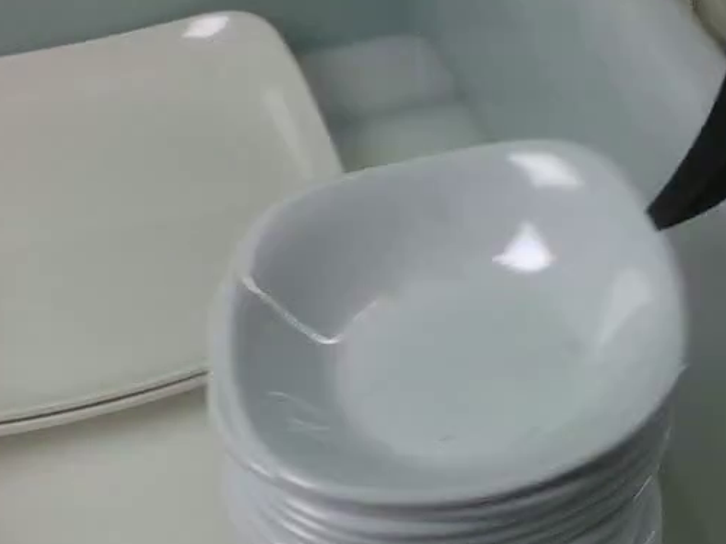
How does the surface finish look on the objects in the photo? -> It looks smooth and glossy, with bright spots of reflected light.
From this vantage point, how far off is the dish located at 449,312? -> around 39.2 centimeters
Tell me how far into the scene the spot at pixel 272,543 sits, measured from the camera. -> around 35.7 centimeters
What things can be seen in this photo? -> There is a stack of white bowls, some flat off-white plates or trays to the left, and a dark gripper tip at the right edge.
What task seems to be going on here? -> The gripper seems to be picking up or placing a bowl at the top of a stack.
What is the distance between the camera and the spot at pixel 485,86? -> around 64.6 centimeters
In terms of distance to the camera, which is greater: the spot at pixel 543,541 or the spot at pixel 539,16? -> the spot at pixel 539,16
